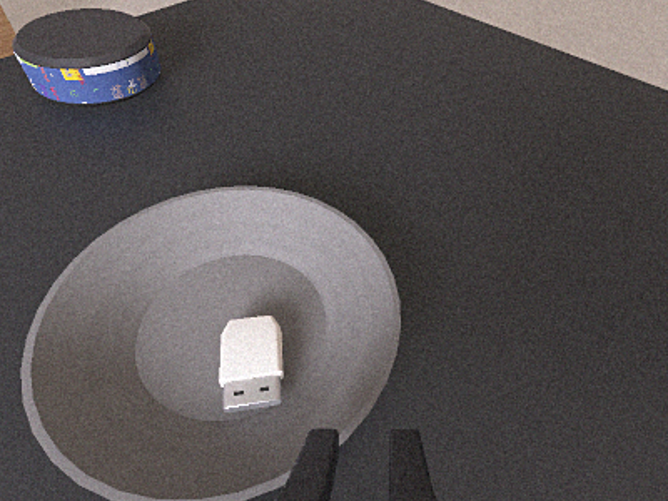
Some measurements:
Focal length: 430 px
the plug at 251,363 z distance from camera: 18 cm.
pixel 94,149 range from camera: 29 cm.
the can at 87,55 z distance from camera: 29 cm.
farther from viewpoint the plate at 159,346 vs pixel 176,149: Pixel 176,149.
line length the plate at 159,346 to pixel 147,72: 22 cm.
